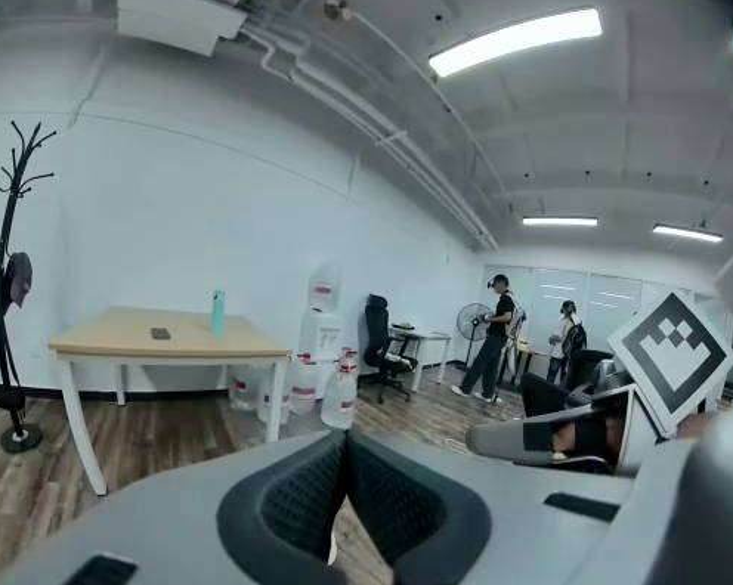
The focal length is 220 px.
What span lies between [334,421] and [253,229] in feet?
6.151

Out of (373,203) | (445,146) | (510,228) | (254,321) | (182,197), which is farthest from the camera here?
(510,228)

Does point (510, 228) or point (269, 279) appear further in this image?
point (510, 228)

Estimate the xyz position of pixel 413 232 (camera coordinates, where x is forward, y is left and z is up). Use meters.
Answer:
(3.679, -0.766, 0.988)

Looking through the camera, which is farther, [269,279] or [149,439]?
[269,279]

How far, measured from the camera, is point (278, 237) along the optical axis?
2.072m

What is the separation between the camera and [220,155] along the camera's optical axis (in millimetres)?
1600

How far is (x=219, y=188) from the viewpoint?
163.4 cm

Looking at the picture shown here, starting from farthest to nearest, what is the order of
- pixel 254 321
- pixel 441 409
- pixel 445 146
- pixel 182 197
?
pixel 445 146
pixel 441 409
pixel 254 321
pixel 182 197

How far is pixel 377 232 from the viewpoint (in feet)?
10.051

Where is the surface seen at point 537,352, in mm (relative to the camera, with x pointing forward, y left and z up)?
(3727, -3311, -1055)

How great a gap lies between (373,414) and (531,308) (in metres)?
4.583

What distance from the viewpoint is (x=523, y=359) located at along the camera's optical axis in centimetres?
427.7

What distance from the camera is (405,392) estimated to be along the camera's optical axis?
270.7 centimetres

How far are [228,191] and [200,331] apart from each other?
131.2 cm

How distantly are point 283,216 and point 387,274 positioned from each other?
171.1 centimetres

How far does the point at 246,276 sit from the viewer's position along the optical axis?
1872mm

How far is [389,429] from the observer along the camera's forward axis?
6.135 ft

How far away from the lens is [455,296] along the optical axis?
16.636 ft

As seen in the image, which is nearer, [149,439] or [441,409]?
[149,439]

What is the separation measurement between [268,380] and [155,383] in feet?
3.308

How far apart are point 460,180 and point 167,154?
4.608 m

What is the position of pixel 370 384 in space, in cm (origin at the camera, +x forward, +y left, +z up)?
(295.9, -6.5, -128.3)
